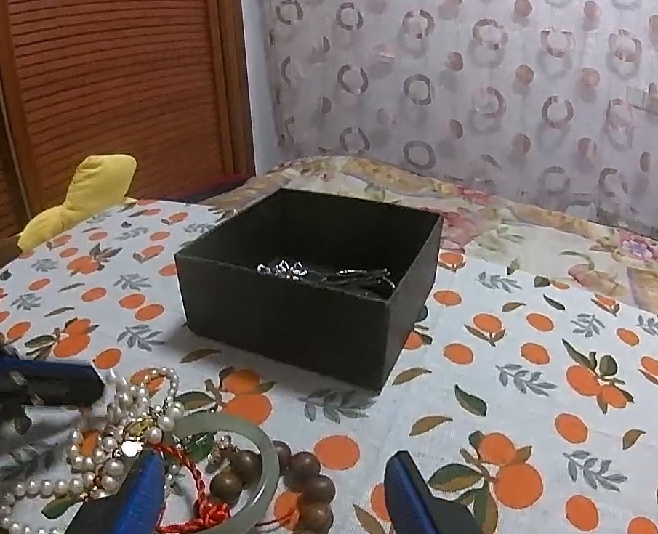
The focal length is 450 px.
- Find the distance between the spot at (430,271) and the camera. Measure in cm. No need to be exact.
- 29cm
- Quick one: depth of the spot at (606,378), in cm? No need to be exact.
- 24cm
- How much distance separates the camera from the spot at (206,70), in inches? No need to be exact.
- 49in
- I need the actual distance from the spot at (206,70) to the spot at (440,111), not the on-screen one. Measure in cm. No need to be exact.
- 116cm
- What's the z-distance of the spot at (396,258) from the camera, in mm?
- 322mm
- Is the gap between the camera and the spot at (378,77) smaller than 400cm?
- yes
